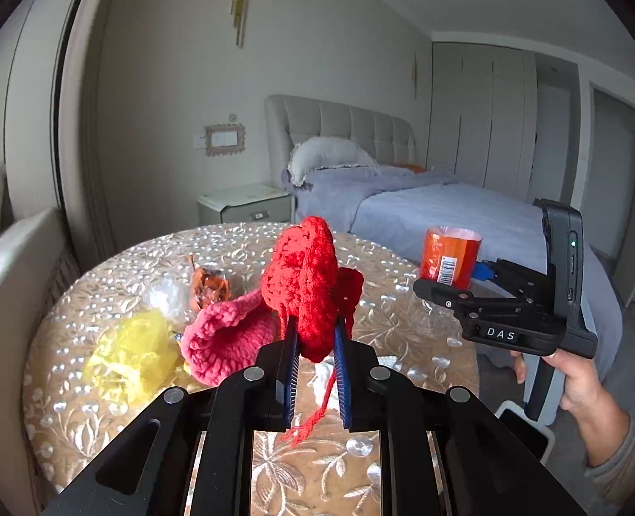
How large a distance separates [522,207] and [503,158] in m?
1.494

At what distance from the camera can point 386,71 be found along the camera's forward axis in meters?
2.105

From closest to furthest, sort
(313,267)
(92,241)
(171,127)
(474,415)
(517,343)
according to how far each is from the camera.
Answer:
(474,415), (313,267), (517,343), (92,241), (171,127)

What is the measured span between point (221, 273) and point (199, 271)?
3.3cm

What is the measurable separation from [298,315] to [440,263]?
151mm

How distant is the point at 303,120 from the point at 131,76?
1.168 m

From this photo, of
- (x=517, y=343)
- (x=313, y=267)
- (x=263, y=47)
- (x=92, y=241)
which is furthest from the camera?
(x=263, y=47)

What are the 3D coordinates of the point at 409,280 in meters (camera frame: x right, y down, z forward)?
(0.176, 0.042, 0.477)

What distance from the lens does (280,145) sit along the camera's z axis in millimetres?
1551

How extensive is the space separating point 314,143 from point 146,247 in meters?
1.317

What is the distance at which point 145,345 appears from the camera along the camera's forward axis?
0.211 meters

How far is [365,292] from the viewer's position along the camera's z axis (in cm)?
43.8

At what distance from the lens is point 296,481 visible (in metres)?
0.165

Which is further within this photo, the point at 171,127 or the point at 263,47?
the point at 263,47

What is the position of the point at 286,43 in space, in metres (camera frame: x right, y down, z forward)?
(-0.208, -1.512, 1.366)

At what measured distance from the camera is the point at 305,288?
11.2 centimetres

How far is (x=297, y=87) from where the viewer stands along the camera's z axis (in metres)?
1.590

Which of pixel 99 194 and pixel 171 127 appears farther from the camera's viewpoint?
pixel 171 127

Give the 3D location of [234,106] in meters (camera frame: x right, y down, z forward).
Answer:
(-0.510, -0.942, 1.363)

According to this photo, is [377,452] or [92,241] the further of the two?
[92,241]

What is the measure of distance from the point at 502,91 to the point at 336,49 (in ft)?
7.304

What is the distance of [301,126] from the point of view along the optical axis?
162.9cm

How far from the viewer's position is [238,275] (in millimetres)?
471
